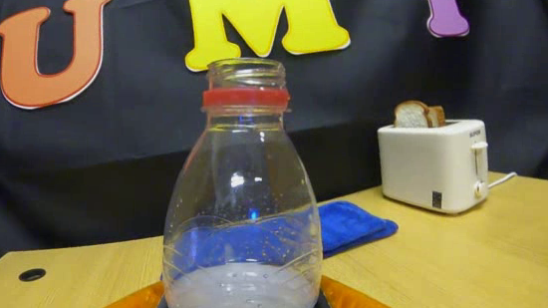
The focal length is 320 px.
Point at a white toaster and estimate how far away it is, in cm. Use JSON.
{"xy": [433, 162], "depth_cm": 44.5}
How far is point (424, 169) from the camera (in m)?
0.466
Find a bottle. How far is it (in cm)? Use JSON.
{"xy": [243, 225], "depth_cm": 9.5}
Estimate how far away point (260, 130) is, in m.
0.103
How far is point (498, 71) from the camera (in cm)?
56.2
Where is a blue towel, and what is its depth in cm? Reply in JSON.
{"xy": [354, 227], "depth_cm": 42.8}
